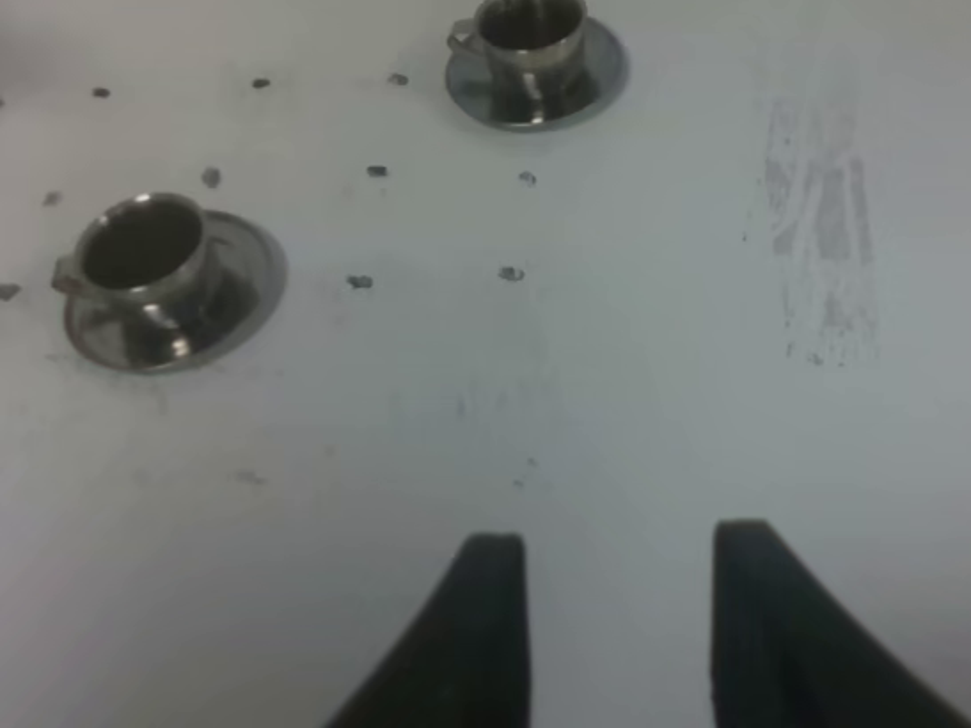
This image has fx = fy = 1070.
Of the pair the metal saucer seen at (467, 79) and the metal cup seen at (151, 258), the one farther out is the metal saucer.
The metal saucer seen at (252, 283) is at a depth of nineteen inches.
